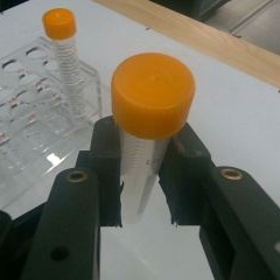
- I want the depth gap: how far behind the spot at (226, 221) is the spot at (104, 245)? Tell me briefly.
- 0.129 m, approximately.
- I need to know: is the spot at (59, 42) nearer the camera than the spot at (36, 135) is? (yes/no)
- Yes.
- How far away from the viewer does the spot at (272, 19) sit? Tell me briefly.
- 1.819 m, roughly.
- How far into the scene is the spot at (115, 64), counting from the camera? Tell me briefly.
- It's roughly 0.321 m from the lens.
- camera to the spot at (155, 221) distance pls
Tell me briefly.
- Depth: 0.207 m.
